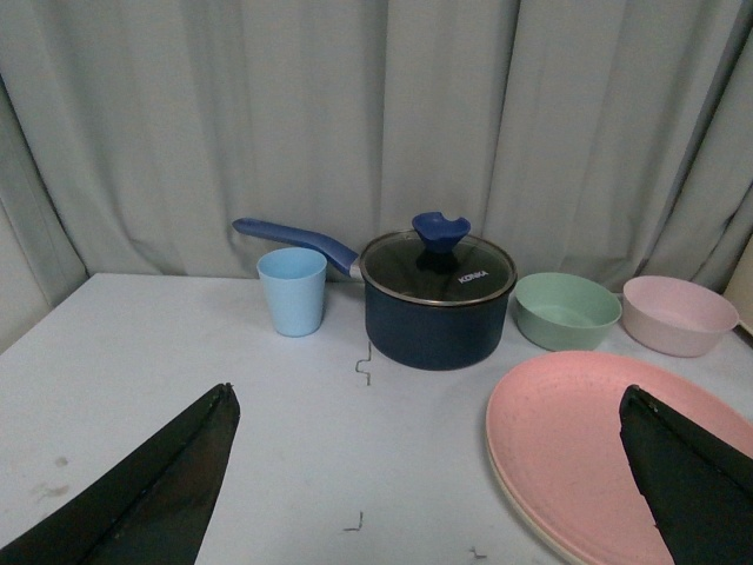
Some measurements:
Aligning the claw with the pink plate at (553, 411) in the gripper's frame takes 15.6 cm to the right and 24.6 cm down.
The pink plate at (553, 411) sits 43.5 cm from the camera.
